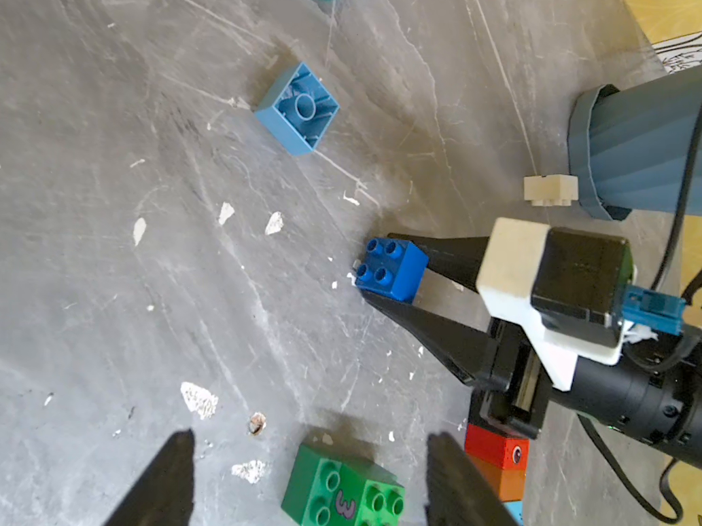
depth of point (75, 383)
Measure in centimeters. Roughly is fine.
approx. 18 cm

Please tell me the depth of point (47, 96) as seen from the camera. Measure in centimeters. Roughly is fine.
approx. 17 cm

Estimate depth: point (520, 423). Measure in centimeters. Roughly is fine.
approx. 24 cm

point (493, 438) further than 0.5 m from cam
nope

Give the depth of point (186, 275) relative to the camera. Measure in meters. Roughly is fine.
approx. 0.21 m

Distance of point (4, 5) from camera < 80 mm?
nope

